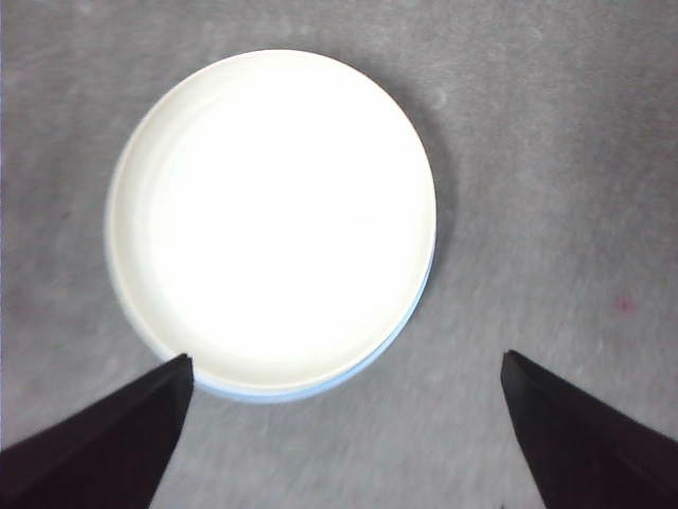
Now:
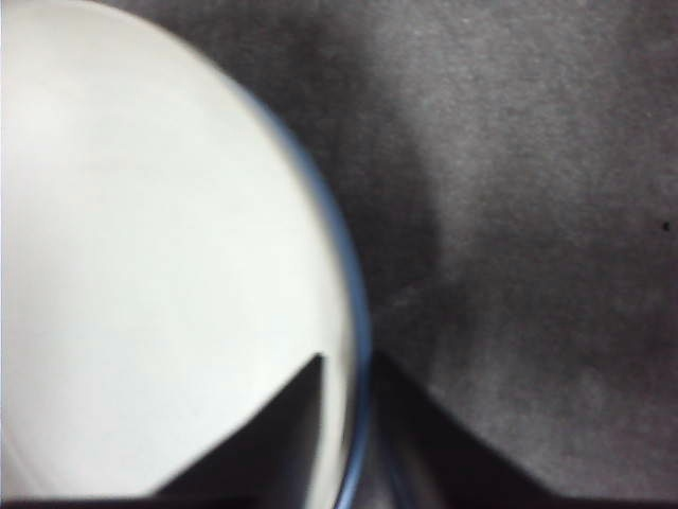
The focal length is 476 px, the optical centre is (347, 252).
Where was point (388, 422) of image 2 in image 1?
on the gripper
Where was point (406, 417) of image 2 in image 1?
on the gripper
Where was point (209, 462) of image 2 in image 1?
on the gripper
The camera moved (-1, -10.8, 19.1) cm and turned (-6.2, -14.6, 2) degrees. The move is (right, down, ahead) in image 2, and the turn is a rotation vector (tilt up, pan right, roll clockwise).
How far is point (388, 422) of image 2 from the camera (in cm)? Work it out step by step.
Same point in image 1: it moves with the camera, so can't triangulate
Estimated depth ≈ 10.0 cm
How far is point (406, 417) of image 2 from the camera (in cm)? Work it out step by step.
Same point in image 1: it moves with the camera, so can't triangulate
Estimated depth ≈ 8.8 cm
